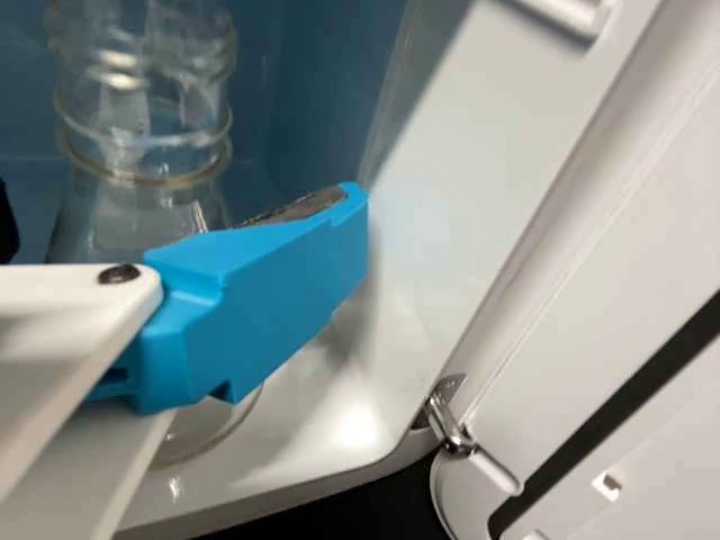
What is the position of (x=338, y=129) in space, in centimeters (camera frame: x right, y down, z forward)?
(-0.7, -5.7, 19.9)

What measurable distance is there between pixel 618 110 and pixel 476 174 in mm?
37

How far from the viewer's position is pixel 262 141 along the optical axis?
27.5 centimetres

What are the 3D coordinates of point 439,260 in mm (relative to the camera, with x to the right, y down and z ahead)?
(26, -3, 150)

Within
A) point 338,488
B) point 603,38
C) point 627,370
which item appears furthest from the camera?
point 338,488

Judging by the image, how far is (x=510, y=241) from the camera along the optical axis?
0.124 metres

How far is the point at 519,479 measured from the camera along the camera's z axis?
159 millimetres

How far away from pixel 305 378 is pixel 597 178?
139 mm

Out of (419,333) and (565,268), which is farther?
(419,333)

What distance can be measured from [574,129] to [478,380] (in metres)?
0.085

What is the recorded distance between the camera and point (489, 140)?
0.417 ft

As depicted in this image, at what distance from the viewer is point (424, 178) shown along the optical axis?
0.501 feet

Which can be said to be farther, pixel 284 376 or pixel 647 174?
pixel 284 376

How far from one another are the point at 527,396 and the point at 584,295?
0.128 feet

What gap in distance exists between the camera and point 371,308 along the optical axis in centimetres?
19.0

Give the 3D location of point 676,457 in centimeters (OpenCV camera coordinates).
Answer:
(8.3, 4.8, 12.7)

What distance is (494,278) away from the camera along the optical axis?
131mm

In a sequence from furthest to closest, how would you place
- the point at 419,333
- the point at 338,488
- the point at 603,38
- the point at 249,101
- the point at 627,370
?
the point at 249,101 → the point at 338,488 → the point at 419,333 → the point at 627,370 → the point at 603,38

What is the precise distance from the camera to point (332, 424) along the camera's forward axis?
7.66 inches

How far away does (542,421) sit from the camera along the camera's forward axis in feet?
0.478

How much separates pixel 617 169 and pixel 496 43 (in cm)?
4.3

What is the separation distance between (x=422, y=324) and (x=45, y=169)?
215 mm

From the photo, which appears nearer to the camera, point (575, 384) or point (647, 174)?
point (647, 174)
